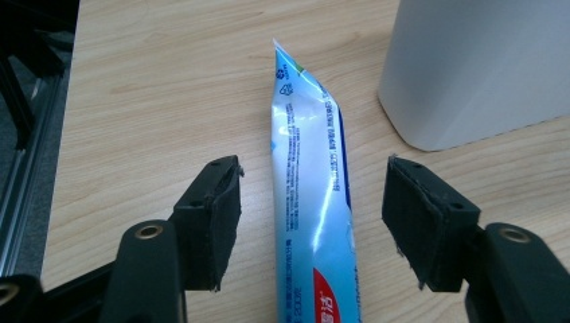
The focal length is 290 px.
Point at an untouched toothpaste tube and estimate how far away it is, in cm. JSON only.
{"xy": [317, 272], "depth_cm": 13.1}
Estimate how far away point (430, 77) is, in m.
0.148
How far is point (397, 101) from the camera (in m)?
0.187
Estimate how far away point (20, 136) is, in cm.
102.0
